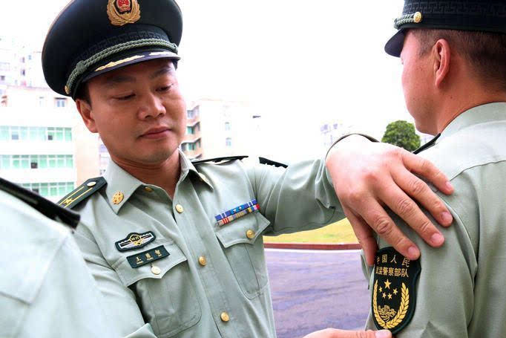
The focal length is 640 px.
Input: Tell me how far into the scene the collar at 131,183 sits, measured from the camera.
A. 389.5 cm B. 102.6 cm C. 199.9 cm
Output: B
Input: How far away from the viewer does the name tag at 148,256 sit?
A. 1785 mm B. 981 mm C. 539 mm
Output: B
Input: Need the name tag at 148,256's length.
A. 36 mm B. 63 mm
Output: B
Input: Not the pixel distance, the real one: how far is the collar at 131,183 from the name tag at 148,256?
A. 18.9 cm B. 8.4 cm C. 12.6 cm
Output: C
